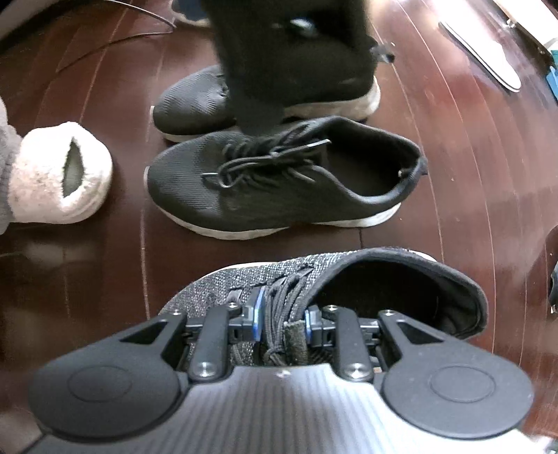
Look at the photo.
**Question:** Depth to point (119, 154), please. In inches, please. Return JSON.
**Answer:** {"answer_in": 10.8}

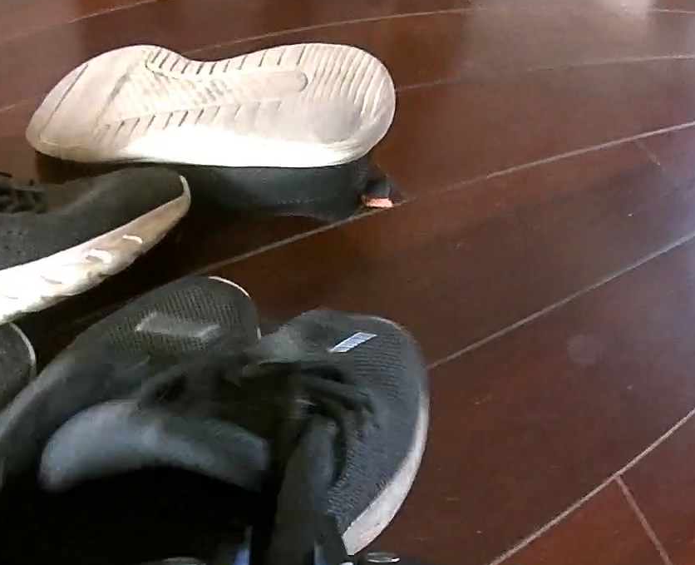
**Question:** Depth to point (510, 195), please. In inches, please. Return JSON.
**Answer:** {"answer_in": 22.7}

